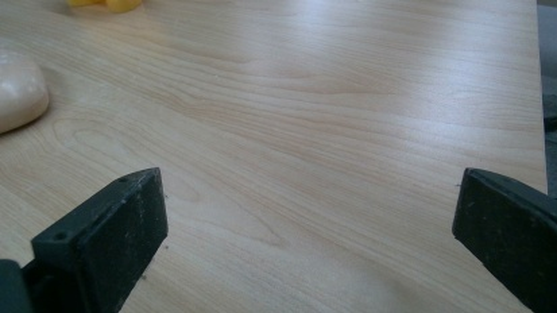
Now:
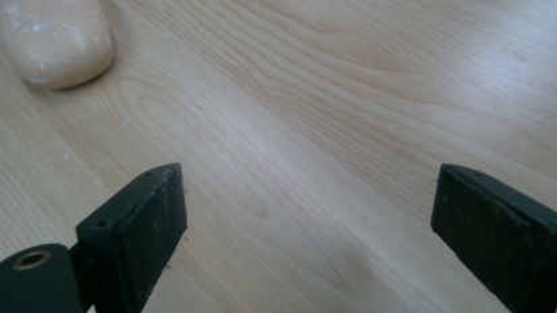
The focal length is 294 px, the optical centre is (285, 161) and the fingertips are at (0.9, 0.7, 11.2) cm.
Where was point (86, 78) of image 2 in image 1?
[20, 123]
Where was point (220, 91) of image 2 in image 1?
[153, 114]
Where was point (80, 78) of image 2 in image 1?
[12, 122]
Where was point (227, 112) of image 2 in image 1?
[160, 129]
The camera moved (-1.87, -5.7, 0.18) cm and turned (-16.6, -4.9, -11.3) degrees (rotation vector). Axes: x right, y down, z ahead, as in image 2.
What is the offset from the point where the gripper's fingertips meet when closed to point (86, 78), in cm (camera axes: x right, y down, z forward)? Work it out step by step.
Same point in image 1: (20, 123)
Lens distortion: small
Without the rotation = (20, 123) rotated by (16.6, 4.9, 11.3) degrees = (58, -16)
Disparity in y = -16 - 78 = -94 px
Pixels from centre = -16 - 161 = -177 px
Depth = (focal length · move down - pixels from centre · move ahead) / disparity = (294 · (-5.7) - (-177) · 0.18) / (-94) = (-1675.8 - (-31.86)) / (-94) = -1643.94 / (-94) = 17.5 cm
Right of the camera = (x - centre x) · depth / focal length = (86 - 285) · 17.5 / 294 = -11.8 cm
Down from the camera = (y - centre y) · depth / focal length = (78 - 161) · 17.5 / 294 = -4.9 cm
Offset = (right, down, depth) - fingertips = (-11.8, -4.9, 17.5) - (0.9, 0.7, 11.2) = (-12.7, -5.6, 6.3) cm
Would closing now pinch that exact spot? no
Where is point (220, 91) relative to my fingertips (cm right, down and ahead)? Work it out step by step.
Same point in image 1: (153, 114)
Lens distortion: small
Without the rotation = (153, 114) rotated by (16.6, 4.9, 11.3) degrees = (191, -2)
Disparity in y = -2 - 91 = -93 px
Pixels from centre = -2 - 161 = -163 px
Depth = (focal length · move down - pixels from centre · move ahead) / disparity = (294 · (-5.7) - (-163) · 0.18) / (-93) = (-1675.8 - (-29.34)) / (-93) = -1646.46 / (-93) = 17.7 cm
Right of the camera = (x - centre x) · depth / focal length = (220 - 285) · 17.7 / 294 = -3.9 cm
Down from the camera = (y - centre y) · depth / focal length = (91 - 161) · 17.7 / 294 = -4.2 cm
Offset = (right, down, depth) - fingertips = (-3.9, -4.2, 17.7) - (0.9, 0.7, 11.2) = (-4.8, -4.9, 6.5) cm
Would closing now pinch that exact spot? no
